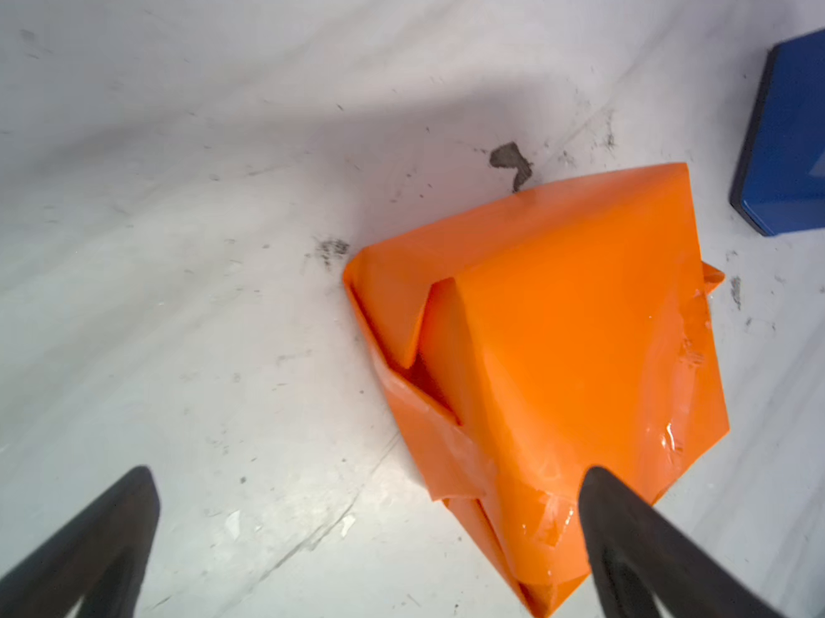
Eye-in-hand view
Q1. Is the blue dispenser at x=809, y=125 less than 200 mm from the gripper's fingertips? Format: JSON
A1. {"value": false}

